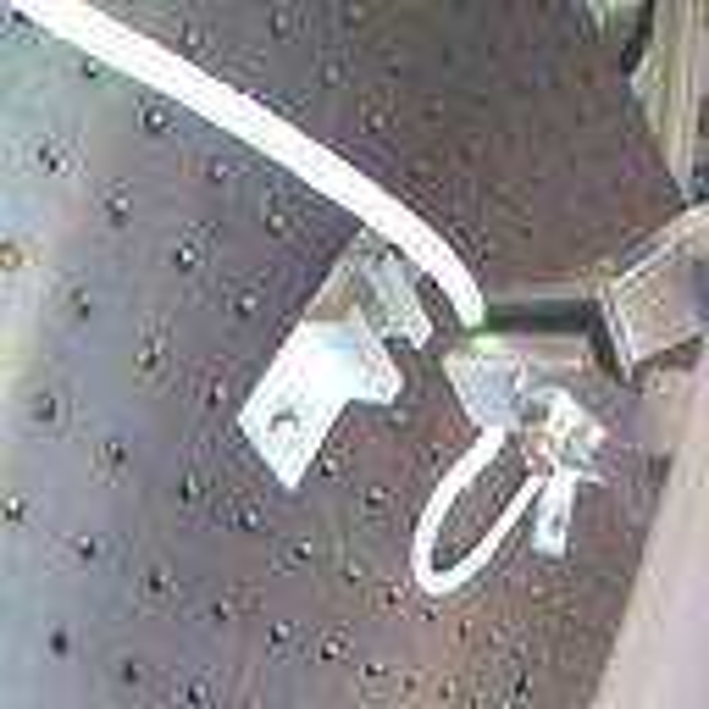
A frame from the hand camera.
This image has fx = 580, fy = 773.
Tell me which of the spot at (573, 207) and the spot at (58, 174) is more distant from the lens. The spot at (573, 207)
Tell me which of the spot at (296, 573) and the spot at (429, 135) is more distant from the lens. The spot at (429, 135)
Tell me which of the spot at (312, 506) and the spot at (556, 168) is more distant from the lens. The spot at (556, 168)
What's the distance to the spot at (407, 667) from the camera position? Approximately 24.0 centimetres
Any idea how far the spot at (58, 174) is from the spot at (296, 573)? Approximately 13.1 centimetres
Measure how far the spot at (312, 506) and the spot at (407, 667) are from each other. Approximately 7.8 centimetres
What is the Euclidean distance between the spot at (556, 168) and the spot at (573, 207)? Approximately 2.1 centimetres
